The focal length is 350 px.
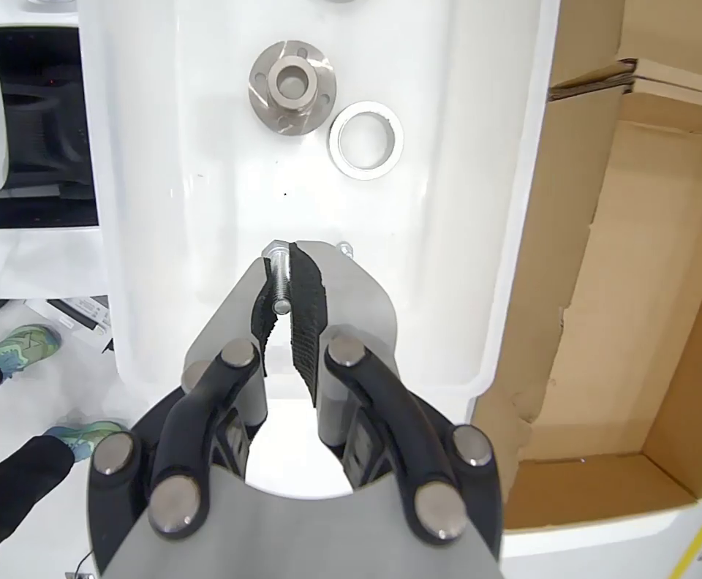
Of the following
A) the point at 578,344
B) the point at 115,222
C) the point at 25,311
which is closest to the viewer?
the point at 115,222

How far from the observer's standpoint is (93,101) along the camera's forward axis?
127mm

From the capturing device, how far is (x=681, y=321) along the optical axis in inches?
13.18

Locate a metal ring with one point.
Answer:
[366,138]

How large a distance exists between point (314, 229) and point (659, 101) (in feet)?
0.732

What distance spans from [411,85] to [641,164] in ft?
0.633

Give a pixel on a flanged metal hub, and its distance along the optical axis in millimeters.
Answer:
(292,88), 205 millimeters

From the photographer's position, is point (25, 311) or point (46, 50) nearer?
point (46, 50)

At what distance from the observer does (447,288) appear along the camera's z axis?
284mm

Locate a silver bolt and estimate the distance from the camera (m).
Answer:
(277, 277), 0.123 m

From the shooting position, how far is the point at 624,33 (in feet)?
0.579

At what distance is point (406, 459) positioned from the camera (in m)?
0.068

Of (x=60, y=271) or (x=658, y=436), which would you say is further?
(x=60, y=271)

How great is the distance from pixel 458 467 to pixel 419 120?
223 mm

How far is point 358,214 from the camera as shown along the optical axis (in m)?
0.252

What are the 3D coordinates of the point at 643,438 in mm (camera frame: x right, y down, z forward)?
(295, 151, 380)

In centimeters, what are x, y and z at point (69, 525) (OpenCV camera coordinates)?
(-92.5, 78.3, 108.4)

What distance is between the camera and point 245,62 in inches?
8.12

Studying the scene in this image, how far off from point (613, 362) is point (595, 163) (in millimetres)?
215

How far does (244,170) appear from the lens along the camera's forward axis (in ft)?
0.750
